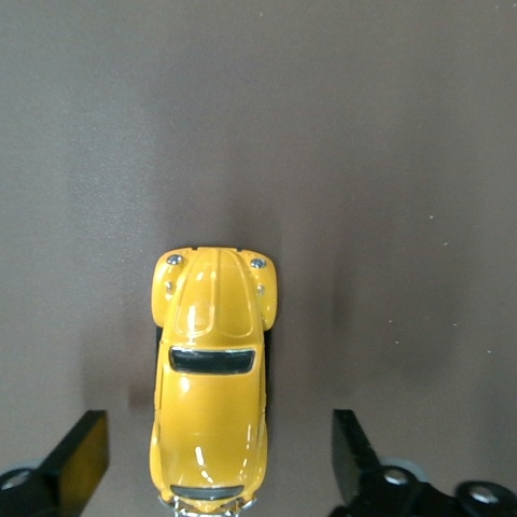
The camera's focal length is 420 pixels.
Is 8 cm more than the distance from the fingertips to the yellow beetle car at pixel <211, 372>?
yes
